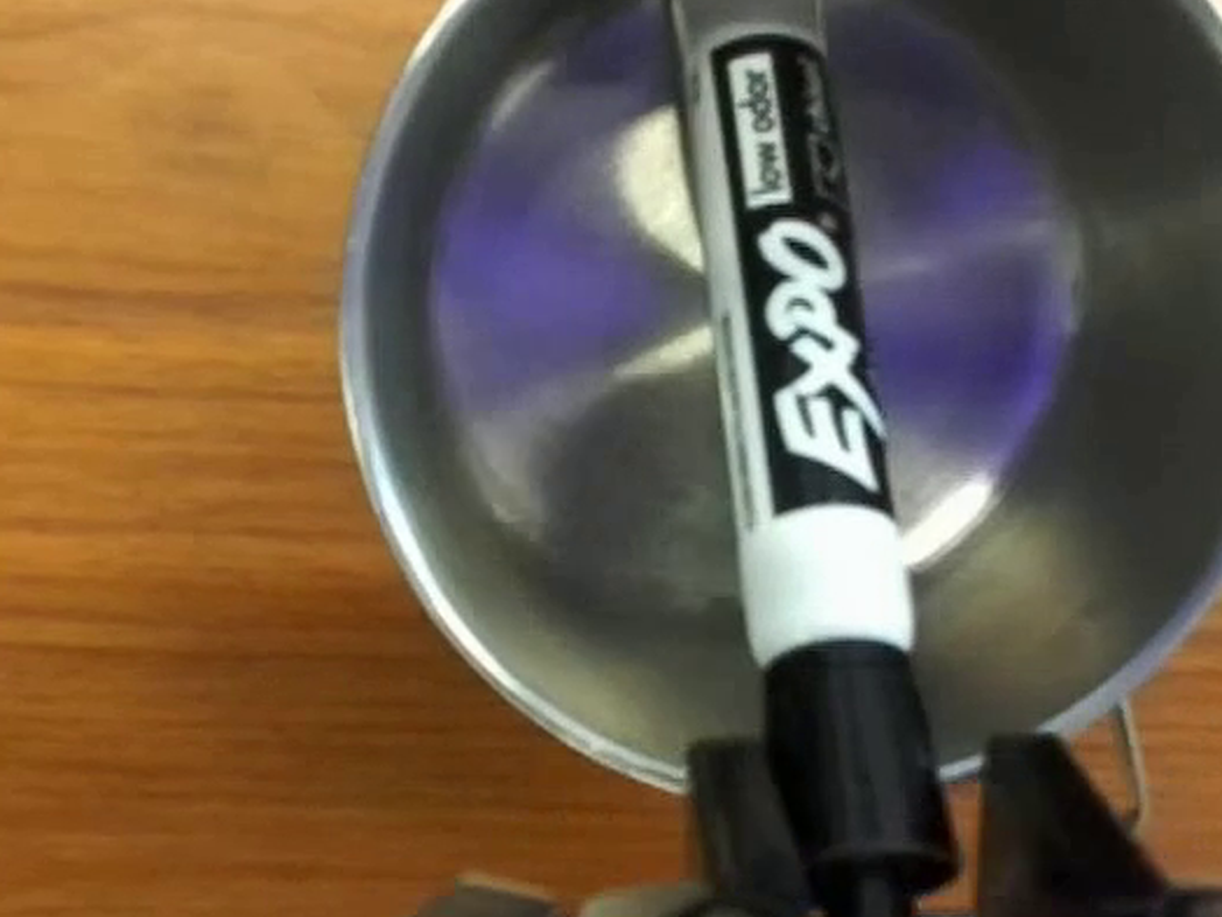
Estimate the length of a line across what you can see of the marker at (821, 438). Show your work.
Actual size ≈ 1.6 cm
Opposite edges: (729, 453), (885, 429)
Size in pixels = √((885 - 729)² + (453 - 429)²) = 158 px
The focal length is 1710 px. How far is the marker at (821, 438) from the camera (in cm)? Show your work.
Distance = focal length · actual size / size in pixels = 1710 · 1.6 / 158 = 17.3 cm
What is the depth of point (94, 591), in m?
0.249
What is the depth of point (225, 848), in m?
0.257
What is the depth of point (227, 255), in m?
0.239
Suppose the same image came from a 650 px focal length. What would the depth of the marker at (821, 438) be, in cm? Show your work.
Distance = focal length · actual size / size in pixels = 650 · 1.6 / 158 = 6.6 cm
